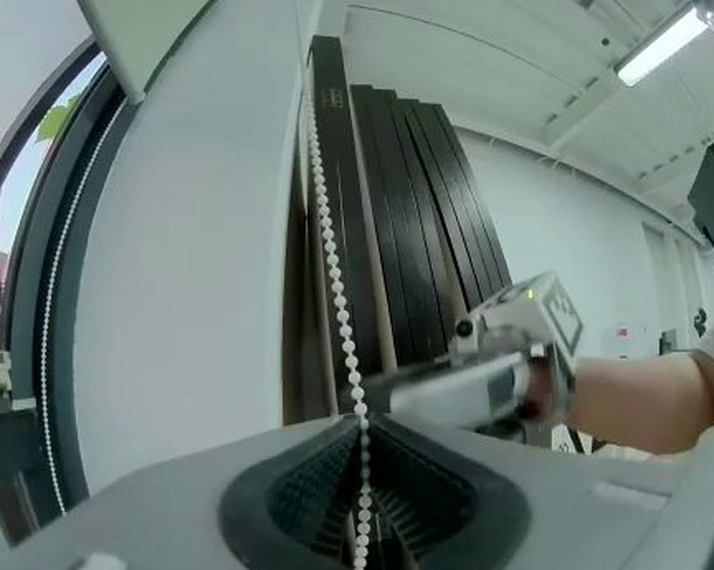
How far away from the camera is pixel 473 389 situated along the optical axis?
0.428ft

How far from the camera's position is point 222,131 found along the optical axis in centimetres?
27.4

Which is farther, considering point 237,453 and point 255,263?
point 255,263

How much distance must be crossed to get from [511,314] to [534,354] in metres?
0.03

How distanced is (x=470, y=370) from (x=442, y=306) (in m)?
0.33

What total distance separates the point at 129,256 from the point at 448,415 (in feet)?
1.14

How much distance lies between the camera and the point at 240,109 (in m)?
0.29

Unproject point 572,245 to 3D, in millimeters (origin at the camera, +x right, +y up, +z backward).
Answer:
(1791, 347, -1690)

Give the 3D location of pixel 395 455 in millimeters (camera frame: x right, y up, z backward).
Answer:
(15, -65, -83)

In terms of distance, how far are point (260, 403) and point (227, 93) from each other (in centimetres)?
41.6

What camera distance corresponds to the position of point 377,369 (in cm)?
29.7

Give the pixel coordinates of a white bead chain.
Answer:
[331, 255]

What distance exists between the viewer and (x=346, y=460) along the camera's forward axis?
8.9 centimetres

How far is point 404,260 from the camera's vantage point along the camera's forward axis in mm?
461

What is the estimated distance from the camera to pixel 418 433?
0.271ft

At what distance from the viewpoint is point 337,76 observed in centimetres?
39.3

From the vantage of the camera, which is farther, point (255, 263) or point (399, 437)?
point (255, 263)

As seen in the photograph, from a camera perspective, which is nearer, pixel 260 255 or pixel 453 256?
pixel 260 255
